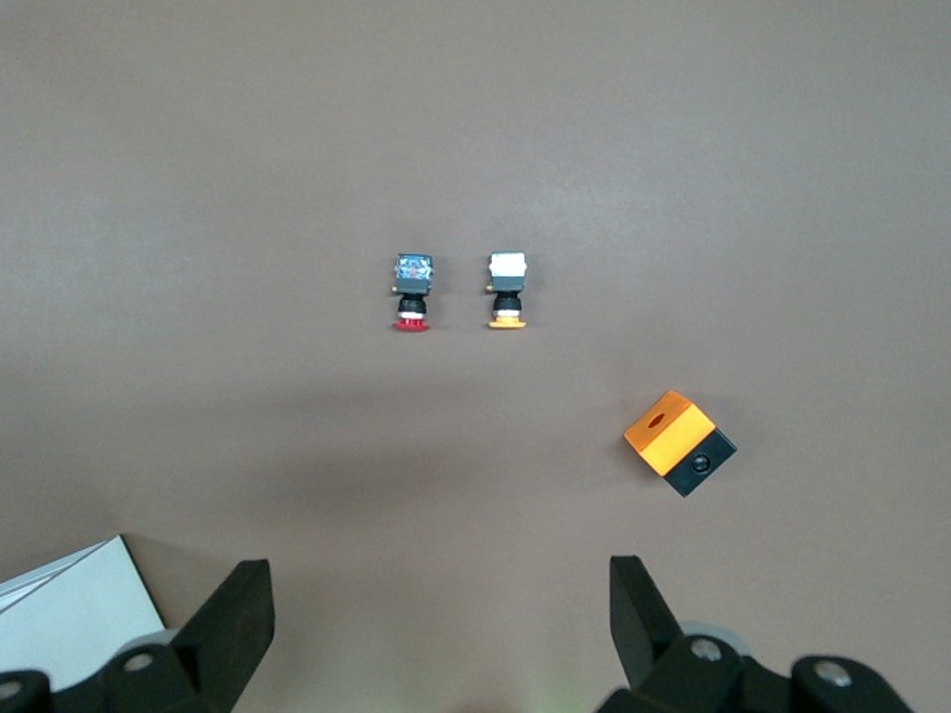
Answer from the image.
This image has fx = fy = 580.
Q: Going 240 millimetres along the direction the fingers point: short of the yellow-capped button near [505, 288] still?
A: Yes
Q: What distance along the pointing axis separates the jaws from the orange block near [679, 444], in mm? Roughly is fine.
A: ~382 millimetres
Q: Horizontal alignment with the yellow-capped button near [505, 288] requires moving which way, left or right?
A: Right
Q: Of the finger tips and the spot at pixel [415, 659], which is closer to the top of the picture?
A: The finger tips
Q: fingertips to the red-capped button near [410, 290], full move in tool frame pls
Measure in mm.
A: 55 millimetres to the left, 80 millimetres up, 437 millimetres forward
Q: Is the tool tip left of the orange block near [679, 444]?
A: Yes
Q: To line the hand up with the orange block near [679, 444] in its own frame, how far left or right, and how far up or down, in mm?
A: 208 millimetres to the right, 68 millimetres down
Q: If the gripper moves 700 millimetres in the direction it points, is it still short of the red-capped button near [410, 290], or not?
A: No
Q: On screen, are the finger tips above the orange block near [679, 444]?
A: No
